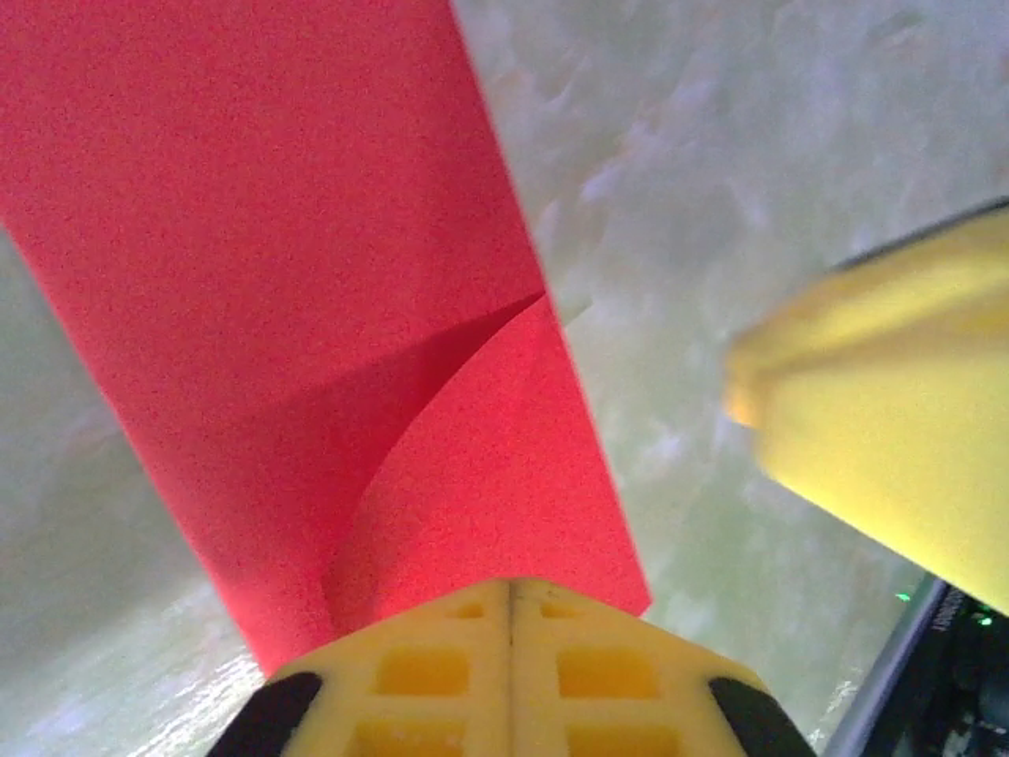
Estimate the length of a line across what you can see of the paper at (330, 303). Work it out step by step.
Physical size ≈ 9.7 cm
Opposite edges: (99, 381), (529, 237)
Apparent size = √((529 - 99)² + (381 - 237)²) = 453 px
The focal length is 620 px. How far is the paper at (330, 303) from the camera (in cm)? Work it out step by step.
Distance = focal length · physical size / apparent size = 620 · 9.7 / 453 = 13.3 cm
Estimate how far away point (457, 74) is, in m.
0.142
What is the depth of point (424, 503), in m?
0.140
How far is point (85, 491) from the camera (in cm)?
10.2
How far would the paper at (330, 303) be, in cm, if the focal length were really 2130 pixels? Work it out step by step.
Distance = focal length · physical size / apparent size = 2130 · 9.7 / 453 = 45.6 cm
